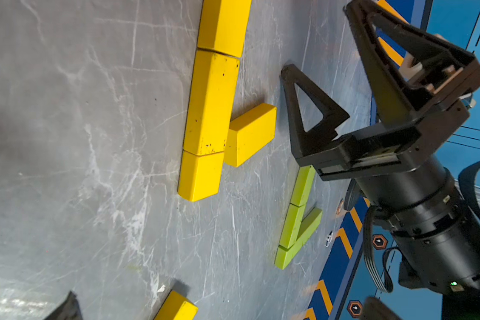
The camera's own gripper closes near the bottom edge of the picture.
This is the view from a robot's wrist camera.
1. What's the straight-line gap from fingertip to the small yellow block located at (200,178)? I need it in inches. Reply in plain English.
The fingertips are 4.0 inches from the small yellow block located at (200,178).
